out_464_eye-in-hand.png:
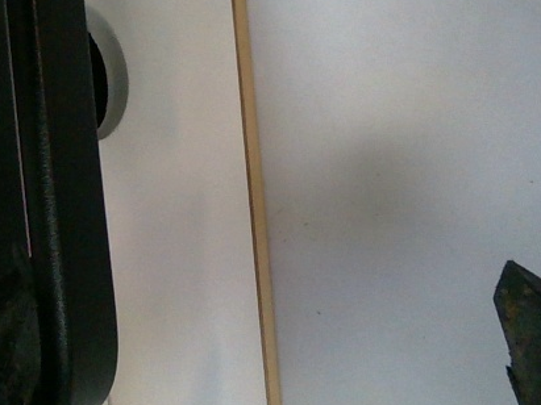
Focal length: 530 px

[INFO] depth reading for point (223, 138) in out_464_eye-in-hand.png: 22.8 centimetres.
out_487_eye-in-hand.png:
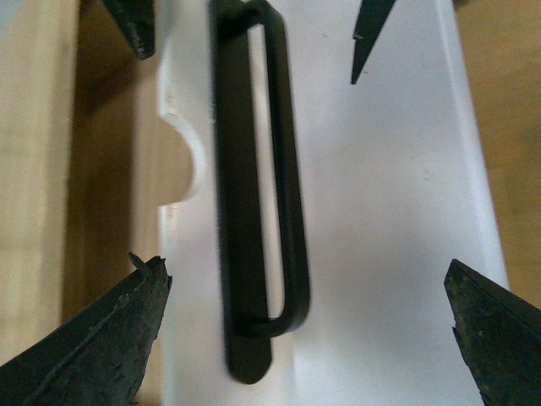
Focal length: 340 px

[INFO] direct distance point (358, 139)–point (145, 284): 28.2 centimetres.
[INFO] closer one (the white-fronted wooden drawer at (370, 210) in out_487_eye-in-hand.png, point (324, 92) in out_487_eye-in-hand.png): The white-fronted wooden drawer at (370, 210) in out_487_eye-in-hand.png.
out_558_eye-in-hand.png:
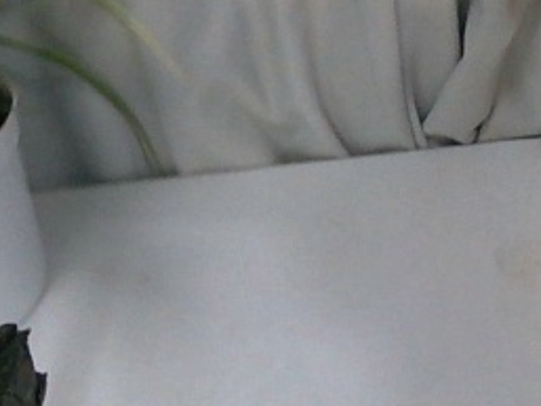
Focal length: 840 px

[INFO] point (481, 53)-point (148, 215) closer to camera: Point (481, 53).
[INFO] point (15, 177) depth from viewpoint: 51.1 centimetres.
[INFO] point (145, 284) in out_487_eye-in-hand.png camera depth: 8.6 centimetres.
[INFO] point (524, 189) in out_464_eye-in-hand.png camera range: 21.1 centimetres.
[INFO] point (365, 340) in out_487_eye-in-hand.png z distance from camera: 29.6 centimetres.
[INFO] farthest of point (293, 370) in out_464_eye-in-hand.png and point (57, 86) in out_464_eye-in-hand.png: Point (293, 370) in out_464_eye-in-hand.png.
